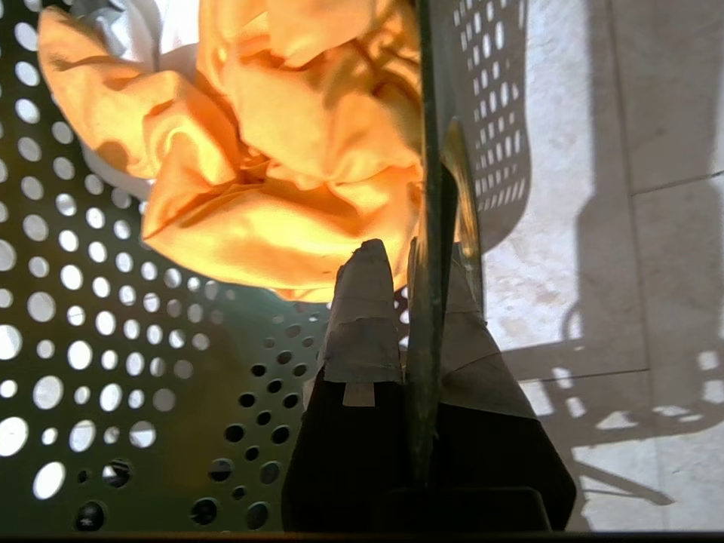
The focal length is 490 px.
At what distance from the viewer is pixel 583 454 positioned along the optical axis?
57.7 cm

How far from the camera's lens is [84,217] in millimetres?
256

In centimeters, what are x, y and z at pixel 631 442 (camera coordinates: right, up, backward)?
(30.9, -19.6, -55.7)

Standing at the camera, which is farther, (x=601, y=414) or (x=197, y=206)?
(x=601, y=414)

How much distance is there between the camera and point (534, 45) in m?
0.345

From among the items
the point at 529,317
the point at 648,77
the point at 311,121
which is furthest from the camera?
the point at 529,317

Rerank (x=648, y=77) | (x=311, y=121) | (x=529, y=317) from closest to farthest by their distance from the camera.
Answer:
(x=311, y=121) < (x=648, y=77) < (x=529, y=317)

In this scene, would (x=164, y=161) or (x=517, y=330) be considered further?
(x=517, y=330)

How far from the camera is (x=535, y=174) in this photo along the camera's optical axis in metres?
0.398

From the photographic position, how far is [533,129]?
0.378 meters

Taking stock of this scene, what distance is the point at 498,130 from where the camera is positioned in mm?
384

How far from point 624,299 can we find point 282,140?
367mm

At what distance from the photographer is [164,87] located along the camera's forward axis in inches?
9.33

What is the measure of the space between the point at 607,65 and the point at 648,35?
0.098 ft

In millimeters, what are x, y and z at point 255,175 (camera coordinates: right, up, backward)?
(-56, 50, -251)

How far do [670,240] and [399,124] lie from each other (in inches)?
11.85

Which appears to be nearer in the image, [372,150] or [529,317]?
[372,150]

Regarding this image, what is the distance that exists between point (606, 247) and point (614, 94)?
133 mm

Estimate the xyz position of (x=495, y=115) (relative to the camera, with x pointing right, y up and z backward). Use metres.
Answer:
(0.103, 0.121, -0.378)

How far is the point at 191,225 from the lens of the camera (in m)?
0.242

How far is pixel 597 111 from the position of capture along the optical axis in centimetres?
36.2

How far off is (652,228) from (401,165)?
28.1 centimetres

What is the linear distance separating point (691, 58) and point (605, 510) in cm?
56.1
